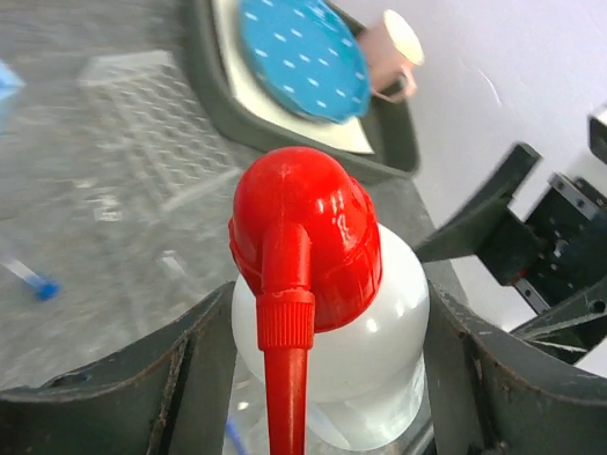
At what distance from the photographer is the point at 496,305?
752 millimetres

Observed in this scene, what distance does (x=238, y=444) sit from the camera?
0.371m

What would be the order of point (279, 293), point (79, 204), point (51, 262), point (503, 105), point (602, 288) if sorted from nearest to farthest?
point (279, 293), point (602, 288), point (51, 262), point (79, 204), point (503, 105)

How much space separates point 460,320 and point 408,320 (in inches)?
0.81

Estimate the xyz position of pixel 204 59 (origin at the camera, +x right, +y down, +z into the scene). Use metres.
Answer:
(-0.093, -0.159, 0.439)

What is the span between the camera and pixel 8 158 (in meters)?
0.343

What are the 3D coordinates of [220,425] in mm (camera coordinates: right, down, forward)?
(-22, 54, 123)

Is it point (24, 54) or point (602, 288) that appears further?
point (24, 54)

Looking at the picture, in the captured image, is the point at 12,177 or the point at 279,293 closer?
the point at 279,293

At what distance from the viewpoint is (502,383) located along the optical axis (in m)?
0.076

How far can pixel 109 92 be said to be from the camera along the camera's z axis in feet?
1.332

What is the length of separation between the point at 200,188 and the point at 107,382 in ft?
1.123

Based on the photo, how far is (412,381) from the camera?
143 mm

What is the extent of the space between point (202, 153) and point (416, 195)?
1.370 feet

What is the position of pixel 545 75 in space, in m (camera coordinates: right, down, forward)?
(0.349, -0.220, 0.632)

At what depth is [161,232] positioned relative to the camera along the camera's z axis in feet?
1.323

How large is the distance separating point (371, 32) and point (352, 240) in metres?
0.615

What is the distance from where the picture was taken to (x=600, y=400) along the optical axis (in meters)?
0.053

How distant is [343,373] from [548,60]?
2.189ft

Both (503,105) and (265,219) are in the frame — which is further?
(503,105)

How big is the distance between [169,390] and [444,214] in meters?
0.715

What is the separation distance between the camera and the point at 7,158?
34.3 cm

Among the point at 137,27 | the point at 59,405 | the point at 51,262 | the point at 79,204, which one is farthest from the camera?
the point at 137,27
